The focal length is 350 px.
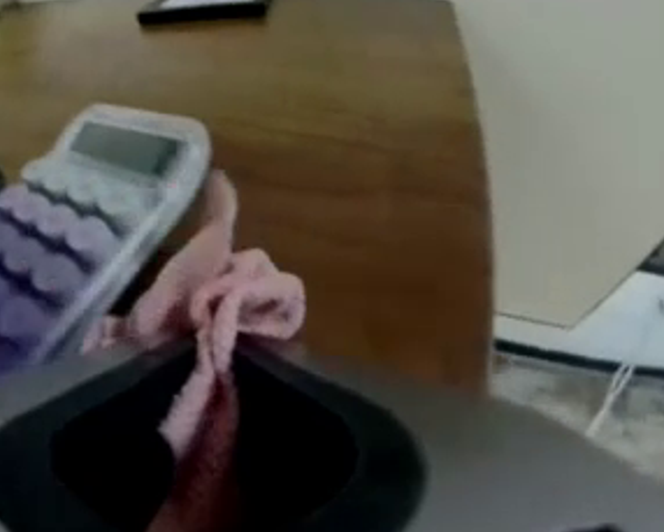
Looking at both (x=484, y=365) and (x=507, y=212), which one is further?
(x=507, y=212)

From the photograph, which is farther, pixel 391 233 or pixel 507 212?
pixel 507 212

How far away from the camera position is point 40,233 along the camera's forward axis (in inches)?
4.33

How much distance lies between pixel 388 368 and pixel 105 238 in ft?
0.385

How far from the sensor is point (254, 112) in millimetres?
212

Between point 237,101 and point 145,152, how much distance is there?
0.098 metres

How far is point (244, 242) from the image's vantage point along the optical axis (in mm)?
158

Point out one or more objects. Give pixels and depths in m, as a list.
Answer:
- cloth [219,305]: 0.110 m

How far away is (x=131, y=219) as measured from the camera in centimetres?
12.6

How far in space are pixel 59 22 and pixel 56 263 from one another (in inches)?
19.81

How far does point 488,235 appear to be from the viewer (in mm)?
171

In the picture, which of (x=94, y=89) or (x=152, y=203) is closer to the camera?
(x=152, y=203)

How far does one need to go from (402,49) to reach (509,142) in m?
0.314

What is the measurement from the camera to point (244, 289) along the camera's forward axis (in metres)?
0.113

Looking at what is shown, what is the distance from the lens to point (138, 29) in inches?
11.56

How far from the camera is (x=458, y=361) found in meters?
0.140

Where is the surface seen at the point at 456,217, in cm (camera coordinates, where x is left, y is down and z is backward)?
(-6.0, -2.1, -17.5)

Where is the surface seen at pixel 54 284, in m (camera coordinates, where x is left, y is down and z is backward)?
(0.095, 0.013, -0.102)
